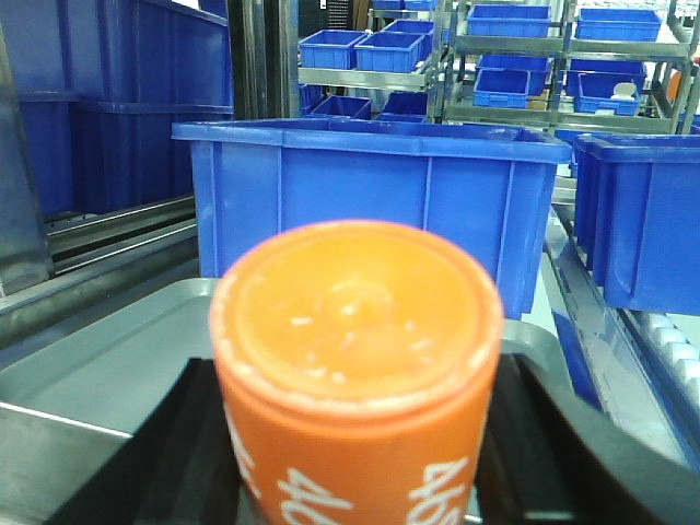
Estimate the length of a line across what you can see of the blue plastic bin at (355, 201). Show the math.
Real span ~ 33.2 cm
Opposite edges: (194, 180), (545, 227)
Span in pixels = sqrt((545 - 194)**2 + (227 - 180)**2) = 354 px
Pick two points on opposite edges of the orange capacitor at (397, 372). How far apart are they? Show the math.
Real span ~ 4.2 cm
Opposite edges: (216, 372), (496, 372)
Span in pixels = 496 - 216 = 280 px
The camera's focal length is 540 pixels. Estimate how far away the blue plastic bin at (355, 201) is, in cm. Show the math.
Distance from the camera = focal length * real span / span in pixels = 540 * 33.2 / 354 = 50.6 cm
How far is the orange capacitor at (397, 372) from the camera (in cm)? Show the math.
Distance from the camera = focal length * real span / span in pixels = 540 * 4.2 / 280 = 8.1 cm
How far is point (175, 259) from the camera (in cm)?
66.6
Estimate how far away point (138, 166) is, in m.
0.90
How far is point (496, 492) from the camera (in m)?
0.09
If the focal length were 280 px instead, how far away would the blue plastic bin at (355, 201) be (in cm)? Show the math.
Distance from the camera = focal length * real span / span in pixels = 280 * 33.2 / 354 = 26.3 cm
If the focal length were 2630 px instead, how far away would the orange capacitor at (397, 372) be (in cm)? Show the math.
Distance from the camera = focal length * real span / span in pixels = 2630 * 4.2 / 280 = 39.5 cm
